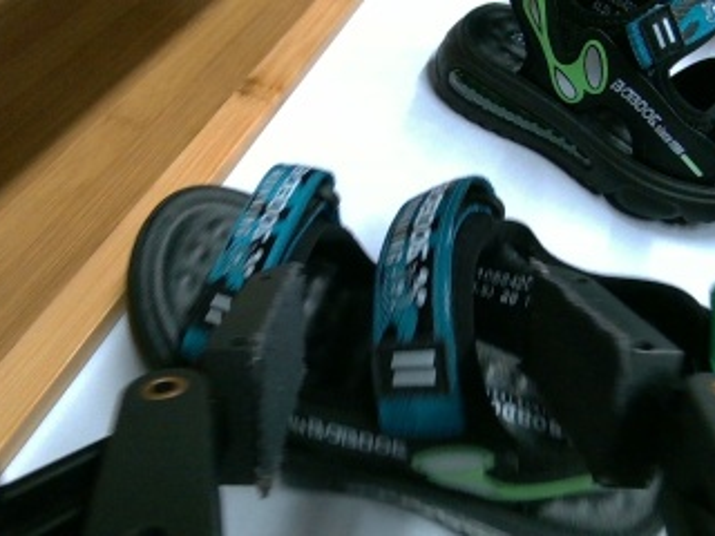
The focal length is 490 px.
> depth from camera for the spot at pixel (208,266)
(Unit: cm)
16.4 centimeters
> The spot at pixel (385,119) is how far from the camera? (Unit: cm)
25.3 centimeters
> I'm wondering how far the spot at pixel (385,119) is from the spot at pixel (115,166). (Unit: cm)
13.1 centimeters
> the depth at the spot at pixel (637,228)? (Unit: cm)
23.1 centimeters
